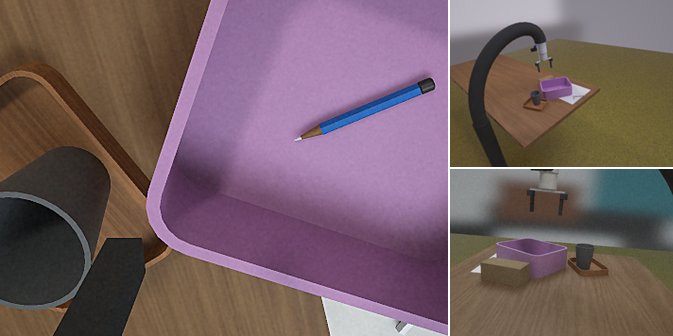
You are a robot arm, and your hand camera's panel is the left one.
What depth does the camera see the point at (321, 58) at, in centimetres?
approximately 30.4 centimetres

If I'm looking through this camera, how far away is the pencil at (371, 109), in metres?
approximately 0.307 metres

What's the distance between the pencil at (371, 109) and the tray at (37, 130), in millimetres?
approximately 203 millimetres

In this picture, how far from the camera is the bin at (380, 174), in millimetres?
approximately 332 millimetres

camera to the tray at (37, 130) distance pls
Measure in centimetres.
approximately 33.1 centimetres

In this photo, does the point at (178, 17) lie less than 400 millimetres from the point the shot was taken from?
yes

